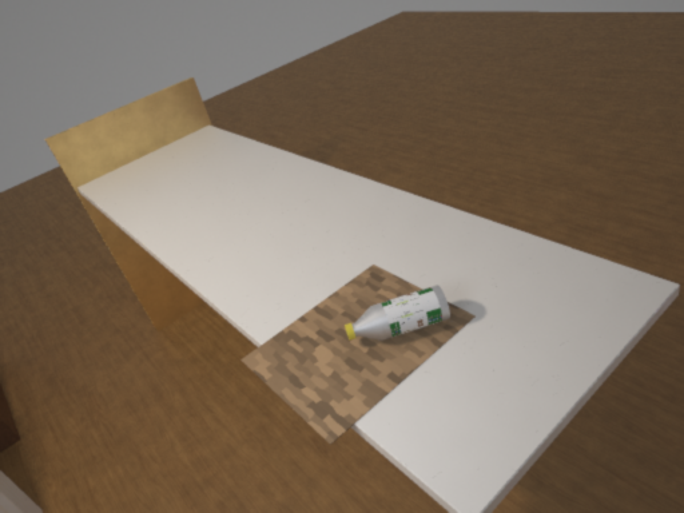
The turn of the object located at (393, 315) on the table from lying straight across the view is 13 deg.
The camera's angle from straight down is 55 deg.
